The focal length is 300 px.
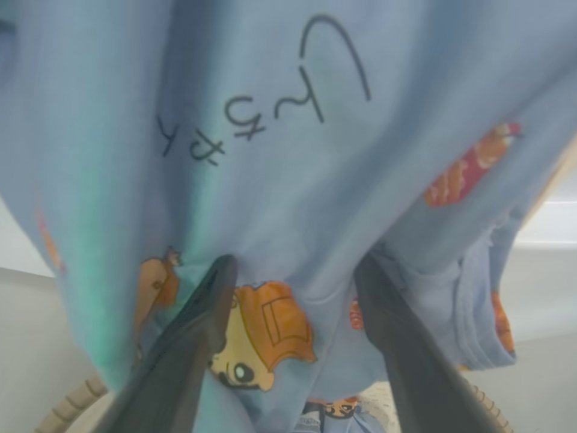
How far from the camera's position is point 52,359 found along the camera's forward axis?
0.234m

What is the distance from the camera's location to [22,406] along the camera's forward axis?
0.710 ft

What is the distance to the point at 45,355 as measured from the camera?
23.5cm

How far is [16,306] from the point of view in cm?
24.2

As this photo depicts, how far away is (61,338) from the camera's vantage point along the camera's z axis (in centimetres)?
24.3

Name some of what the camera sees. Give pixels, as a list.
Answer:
- fabric (292, 150)

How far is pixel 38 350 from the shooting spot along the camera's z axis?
0.235 metres

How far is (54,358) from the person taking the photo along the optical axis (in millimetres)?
235

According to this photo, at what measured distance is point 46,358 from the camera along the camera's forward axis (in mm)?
234
